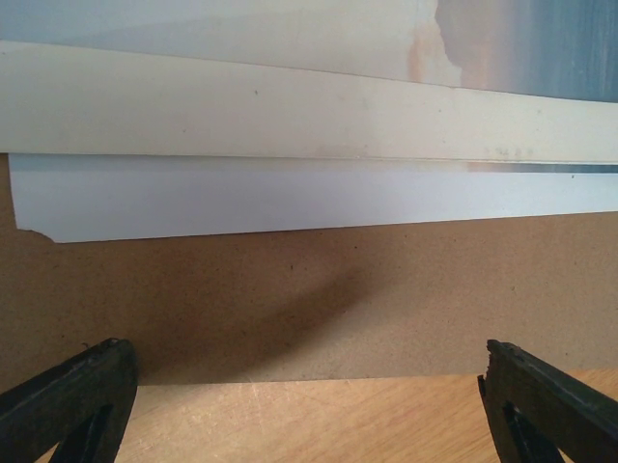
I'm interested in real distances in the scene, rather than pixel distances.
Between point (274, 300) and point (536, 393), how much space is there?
0.067 m

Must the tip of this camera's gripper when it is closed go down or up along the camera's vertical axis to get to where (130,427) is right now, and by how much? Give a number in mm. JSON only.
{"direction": "down", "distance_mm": 20}

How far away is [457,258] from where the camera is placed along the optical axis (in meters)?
0.134

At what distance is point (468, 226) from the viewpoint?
0.441 feet

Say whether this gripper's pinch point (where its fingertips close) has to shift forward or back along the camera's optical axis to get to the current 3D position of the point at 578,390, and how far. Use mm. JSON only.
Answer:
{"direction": "back", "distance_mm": 28}

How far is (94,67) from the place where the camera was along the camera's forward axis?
0.089m

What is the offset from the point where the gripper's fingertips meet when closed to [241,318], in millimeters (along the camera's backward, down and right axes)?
(-14, -8, -19)

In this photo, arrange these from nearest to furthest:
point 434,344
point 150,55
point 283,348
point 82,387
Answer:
point 82,387 < point 150,55 < point 283,348 < point 434,344

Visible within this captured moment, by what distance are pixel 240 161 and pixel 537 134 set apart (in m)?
0.113

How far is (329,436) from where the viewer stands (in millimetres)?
122

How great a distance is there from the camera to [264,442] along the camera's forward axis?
0.114 metres

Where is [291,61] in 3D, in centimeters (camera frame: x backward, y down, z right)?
(-10.6, -4.7, -0.4)

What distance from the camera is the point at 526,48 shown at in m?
0.137

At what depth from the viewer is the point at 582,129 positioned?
0.149m

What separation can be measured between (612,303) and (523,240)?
66mm

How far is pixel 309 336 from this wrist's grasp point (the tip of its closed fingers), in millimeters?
22

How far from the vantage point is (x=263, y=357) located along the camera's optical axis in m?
0.112

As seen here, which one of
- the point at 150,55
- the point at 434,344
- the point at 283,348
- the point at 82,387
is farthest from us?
the point at 434,344

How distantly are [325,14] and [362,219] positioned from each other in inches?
2.42

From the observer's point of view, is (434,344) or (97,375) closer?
(97,375)

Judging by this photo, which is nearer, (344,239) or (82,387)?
(82,387)

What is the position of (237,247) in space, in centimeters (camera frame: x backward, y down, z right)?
(-10.6, 0.5, -1.9)

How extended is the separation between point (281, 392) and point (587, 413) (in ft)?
0.258

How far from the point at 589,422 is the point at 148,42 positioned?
11.9 cm

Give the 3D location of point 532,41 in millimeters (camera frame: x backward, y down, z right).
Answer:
(-138, -69, 84)

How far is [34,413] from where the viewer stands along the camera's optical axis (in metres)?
0.062

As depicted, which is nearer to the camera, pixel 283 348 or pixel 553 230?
pixel 283 348
